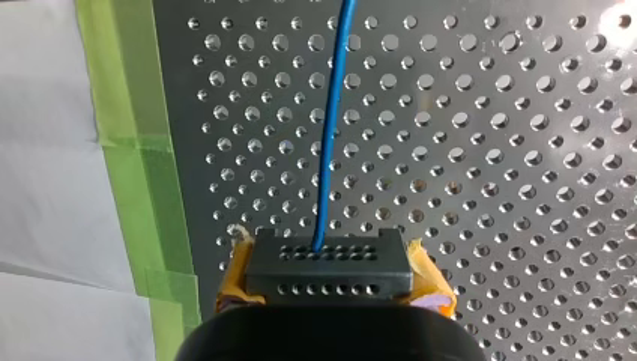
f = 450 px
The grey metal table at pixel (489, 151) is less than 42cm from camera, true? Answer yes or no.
yes

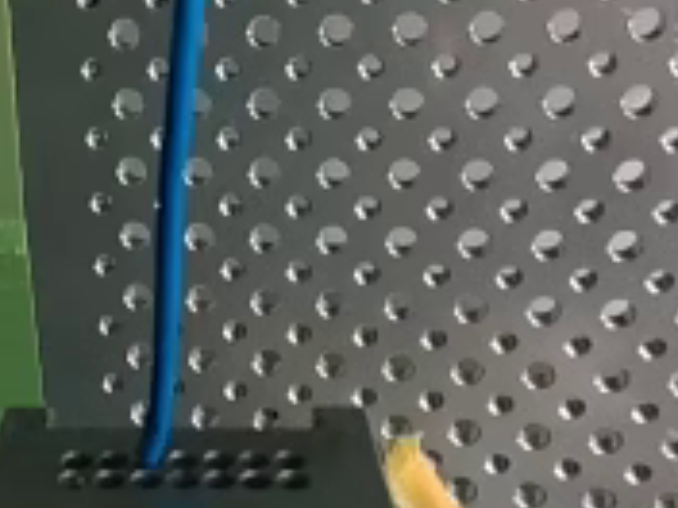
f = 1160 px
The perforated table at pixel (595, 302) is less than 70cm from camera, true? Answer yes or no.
yes

